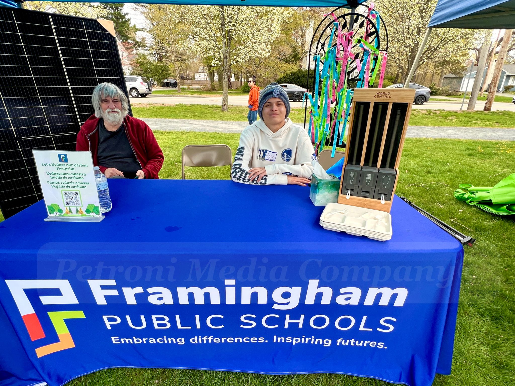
Does a 0.1 m opening suffice to grasp the bamboo cutlery dispenser @ (x=375, y=146) across its width? (yes/no) -> No
Let me know the length of the plastic water bottle @ (x=102, y=190). I need it in metres. -> 0.2 m
Need to know how long the bamboo cutlery dispenser @ (x=375, y=146) is before moving on. I need it in metres. -> 0.5 m
